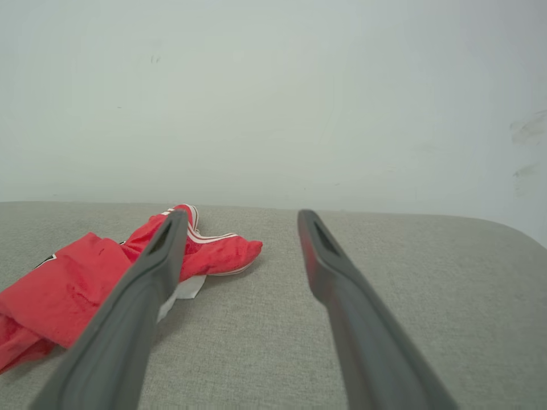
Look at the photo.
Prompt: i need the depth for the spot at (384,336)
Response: 6 cm

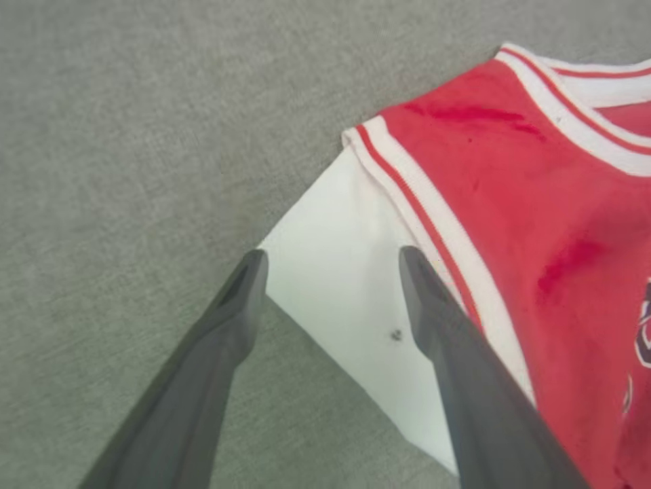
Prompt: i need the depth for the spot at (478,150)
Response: 13 cm

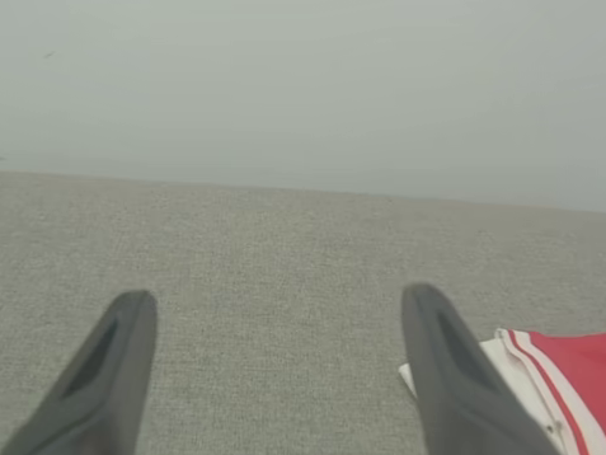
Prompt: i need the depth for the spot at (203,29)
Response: 58 cm

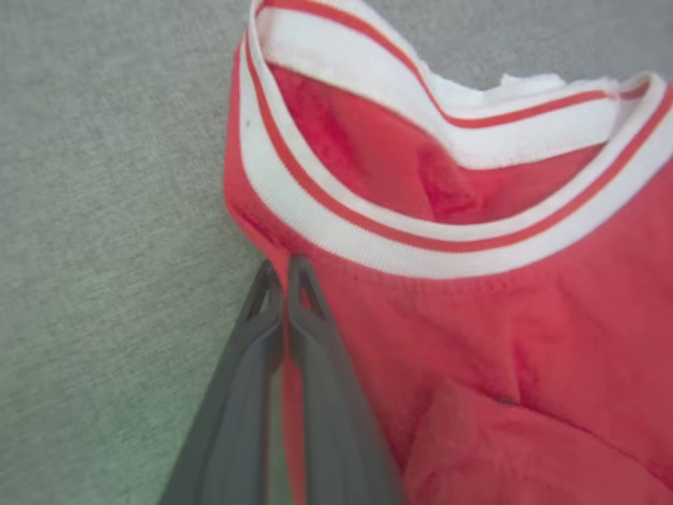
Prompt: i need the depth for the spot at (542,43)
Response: 15 cm

